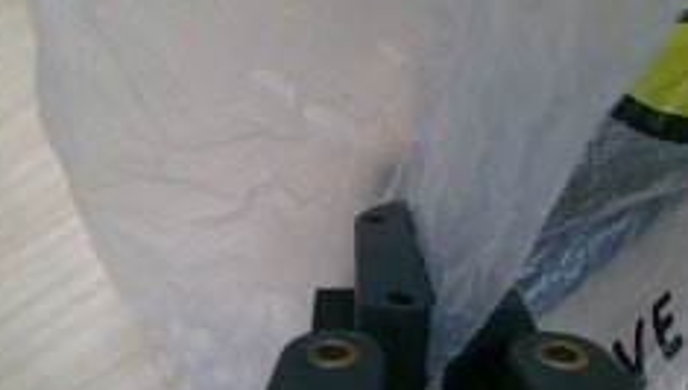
Nearer to camera: the surface at [7, 215], or the surface at [478, 300]?
[1] the surface at [478, 300]
[2] the surface at [7, 215]
Answer: [1]
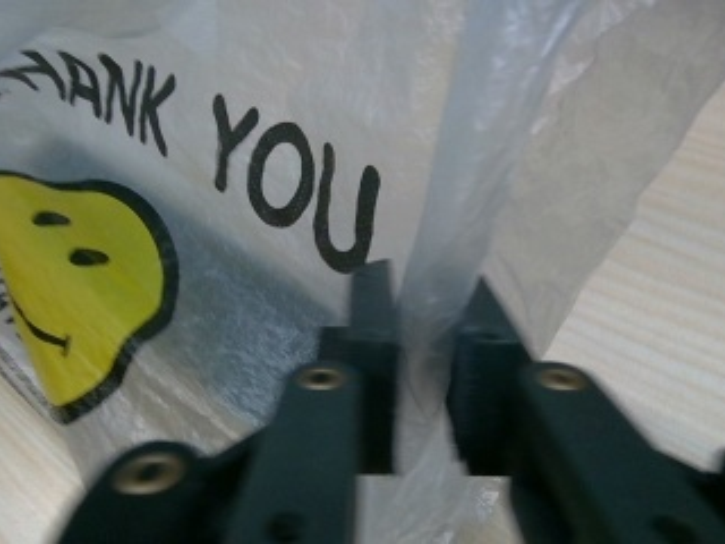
Nearer to camera: the surface at [374, 311], or the surface at [669, 284]?
[1] the surface at [669, 284]
[2] the surface at [374, 311]
Answer: [2]
